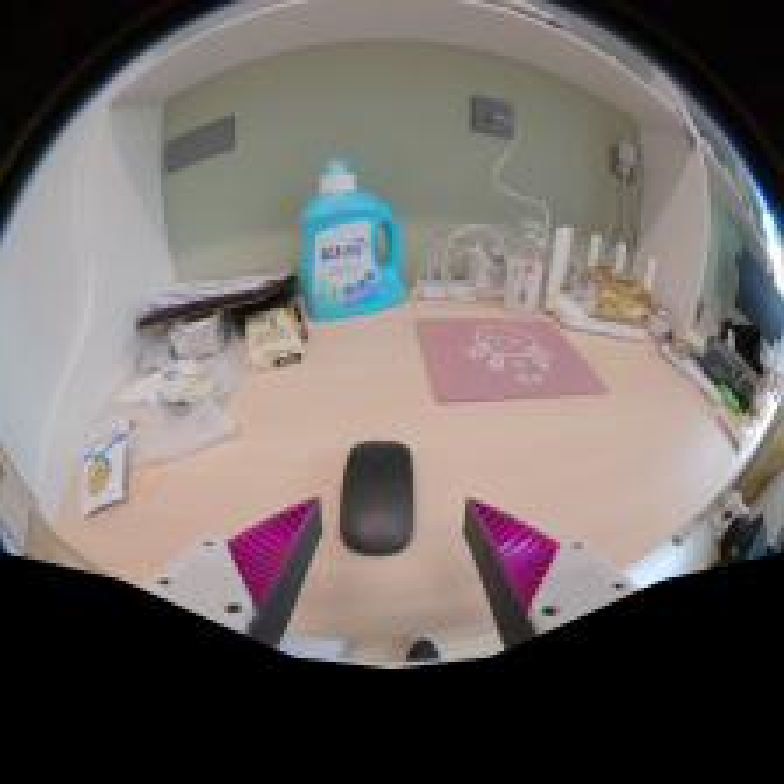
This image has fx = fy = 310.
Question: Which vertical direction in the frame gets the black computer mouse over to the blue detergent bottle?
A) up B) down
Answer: A

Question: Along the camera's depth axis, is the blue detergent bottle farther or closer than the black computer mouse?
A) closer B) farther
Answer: B

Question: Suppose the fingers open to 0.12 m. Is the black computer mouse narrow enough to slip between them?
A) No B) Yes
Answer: B

